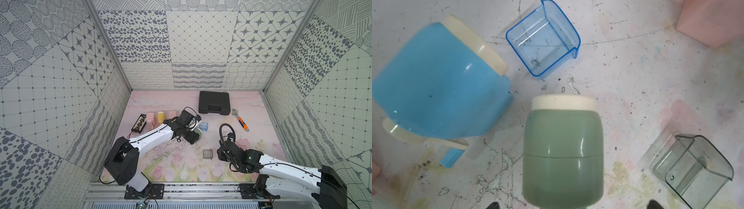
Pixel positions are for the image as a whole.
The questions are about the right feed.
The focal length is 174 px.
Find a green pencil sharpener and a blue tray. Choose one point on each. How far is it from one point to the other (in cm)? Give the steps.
Green pencil sharpener: at (563, 150), depth: about 10.2 cm
Blue tray: at (542, 40), depth: about 19.3 cm
Difference in the image plane: about 10.0 cm
Depth difference = 19.3 - 10.2 = 9.1 cm
Distance = sqrt(difference in the image plane^2 + depth difference^2) = sqrt(10.0^2 + 9.1^2) = 13.5 cm
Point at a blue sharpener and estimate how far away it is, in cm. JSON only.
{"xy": [436, 91], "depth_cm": 10.1}
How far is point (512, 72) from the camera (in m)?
0.188
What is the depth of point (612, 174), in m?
0.190
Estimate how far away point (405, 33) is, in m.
0.180
